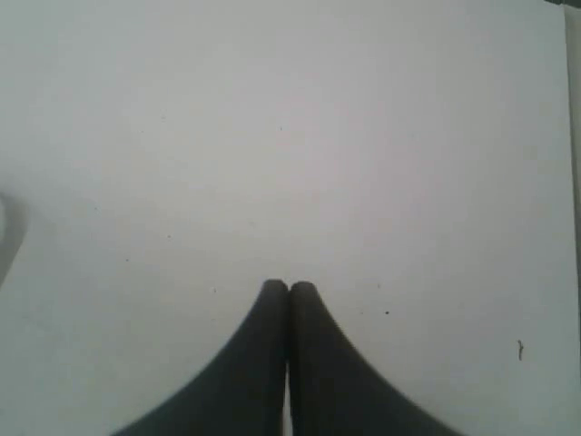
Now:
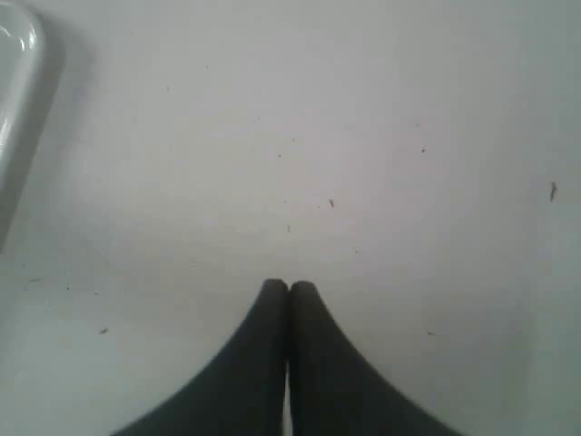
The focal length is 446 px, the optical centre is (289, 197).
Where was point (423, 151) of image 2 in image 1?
[391, 314]
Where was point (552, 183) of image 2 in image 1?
[523, 346]
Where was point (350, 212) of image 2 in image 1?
hidden
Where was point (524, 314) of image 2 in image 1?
out of view
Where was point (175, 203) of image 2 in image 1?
[130, 383]
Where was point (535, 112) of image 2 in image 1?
[497, 272]
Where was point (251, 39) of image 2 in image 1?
[219, 206]
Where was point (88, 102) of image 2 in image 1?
[46, 273]
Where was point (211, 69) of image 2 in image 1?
[178, 236]
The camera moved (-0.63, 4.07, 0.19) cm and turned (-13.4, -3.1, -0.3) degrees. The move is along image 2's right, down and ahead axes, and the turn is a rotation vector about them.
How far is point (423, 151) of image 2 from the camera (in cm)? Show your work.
In image 1: (391, 314)
Lens distortion: small
Without the rotation = (391, 314) rotated by (13.4, 3.1, 0.3) degrees = (413, 209)
Disparity in y = 209 - 151 = 58 px
Pixels from centre = 209 - 197 = 12 px
Depth = (focal length * move down - pixels from centre * move ahead) / disparity = (446 * 4.07 - 12 * 0.19) / 58 = (1815.22 - 2.28) / 58 = 1812.94 / 58 = 31.3 cm
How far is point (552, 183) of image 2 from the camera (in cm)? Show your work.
In image 1: (523, 346)
Lens distortion: small
Without the rotation = (523, 346) rotated by (13.4, 3.1, 0.3) degrees = (542, 240)
Disparity in y = 240 - 183 = 57 px
Pixels from centre = 240 - 197 = 43 px
Depth = (focal length * move down - pixels from centre * move ahead) / disparity = (446 * 4.07 - 43 * 0.19) / 57 = (1815.22 - 8.17) / 57 = 1807.05 / 57 = 31.7 cm
